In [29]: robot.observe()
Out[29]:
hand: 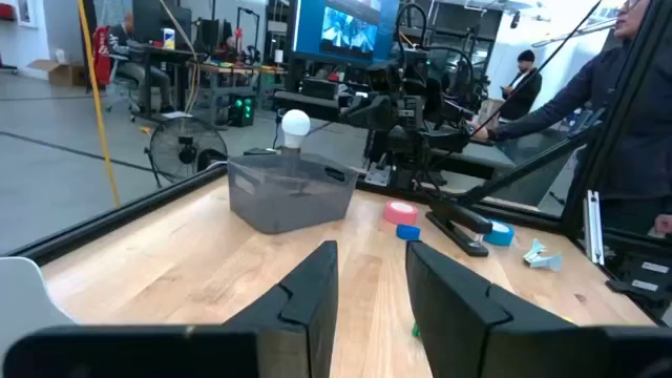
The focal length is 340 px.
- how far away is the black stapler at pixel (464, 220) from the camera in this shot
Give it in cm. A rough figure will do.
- About 57 cm.
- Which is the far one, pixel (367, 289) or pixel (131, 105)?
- I'd go with pixel (131, 105).
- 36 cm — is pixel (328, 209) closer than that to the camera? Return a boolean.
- false
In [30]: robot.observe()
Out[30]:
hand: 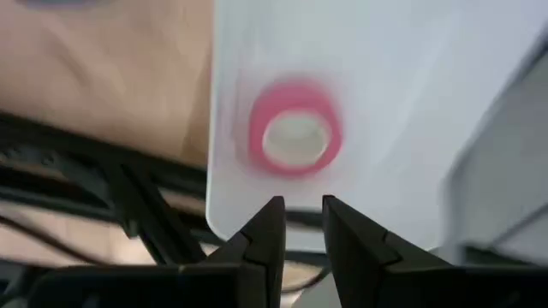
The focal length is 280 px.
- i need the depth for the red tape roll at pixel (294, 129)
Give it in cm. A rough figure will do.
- I'd say 22 cm.
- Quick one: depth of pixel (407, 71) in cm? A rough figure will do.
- 19 cm or so.
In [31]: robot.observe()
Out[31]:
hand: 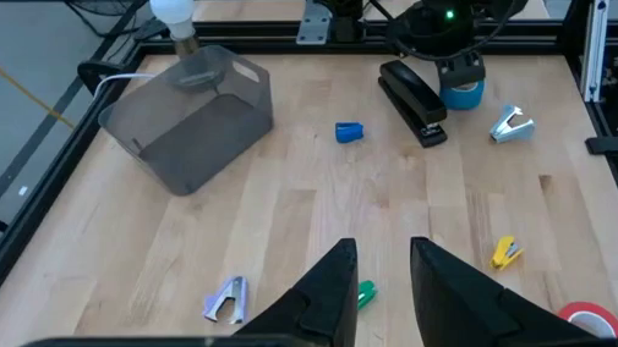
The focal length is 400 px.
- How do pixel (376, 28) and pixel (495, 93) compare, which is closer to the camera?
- It's pixel (495, 93).
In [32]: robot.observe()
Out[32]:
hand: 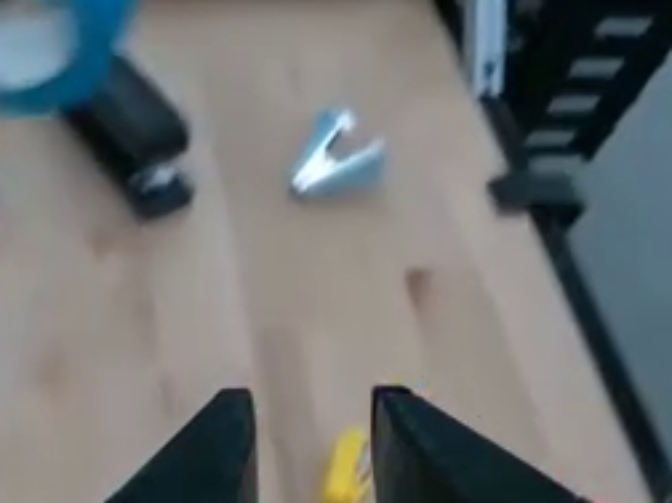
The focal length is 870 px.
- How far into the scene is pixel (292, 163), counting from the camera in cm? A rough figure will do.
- It's about 52 cm away.
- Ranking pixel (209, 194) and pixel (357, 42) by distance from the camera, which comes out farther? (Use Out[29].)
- Pixel (357, 42) is further away.
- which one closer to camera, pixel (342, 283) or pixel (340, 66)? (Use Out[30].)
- Pixel (342, 283) sits closer.
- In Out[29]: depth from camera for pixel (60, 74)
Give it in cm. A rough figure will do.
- 487 cm.
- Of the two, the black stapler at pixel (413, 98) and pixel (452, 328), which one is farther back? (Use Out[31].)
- Farther: the black stapler at pixel (413, 98)
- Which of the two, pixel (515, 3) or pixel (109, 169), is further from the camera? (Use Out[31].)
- pixel (109, 169)
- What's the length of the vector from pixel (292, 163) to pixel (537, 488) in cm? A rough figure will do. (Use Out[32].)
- Roughly 45 cm.
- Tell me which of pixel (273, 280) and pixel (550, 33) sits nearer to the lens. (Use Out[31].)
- It looks like pixel (273, 280) is nearer.
